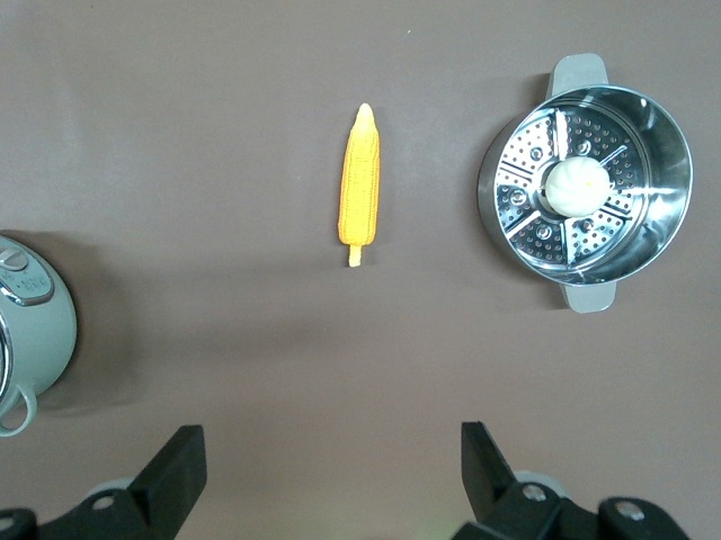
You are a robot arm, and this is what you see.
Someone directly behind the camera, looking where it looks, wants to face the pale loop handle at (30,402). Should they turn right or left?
left
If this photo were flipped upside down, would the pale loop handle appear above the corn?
yes
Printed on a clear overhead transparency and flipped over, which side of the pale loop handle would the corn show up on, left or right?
left
